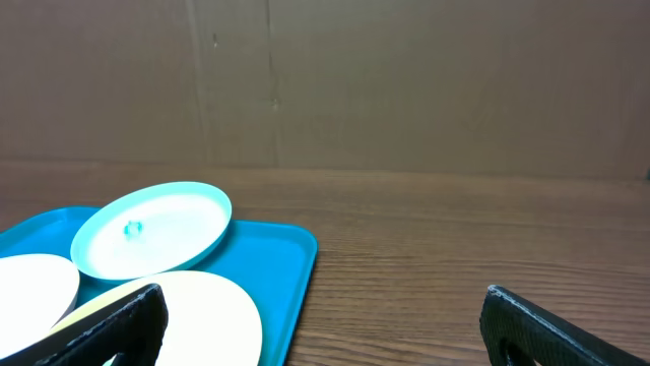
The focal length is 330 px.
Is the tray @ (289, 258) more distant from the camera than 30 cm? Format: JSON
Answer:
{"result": true}
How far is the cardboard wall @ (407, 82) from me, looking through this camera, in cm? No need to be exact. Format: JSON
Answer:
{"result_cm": 55}
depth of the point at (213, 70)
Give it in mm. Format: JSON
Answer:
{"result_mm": 587}
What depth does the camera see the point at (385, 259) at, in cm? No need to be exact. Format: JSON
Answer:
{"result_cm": 39}
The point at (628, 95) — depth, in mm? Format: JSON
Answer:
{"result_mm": 514}
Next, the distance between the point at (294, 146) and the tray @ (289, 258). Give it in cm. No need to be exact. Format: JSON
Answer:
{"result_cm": 29}
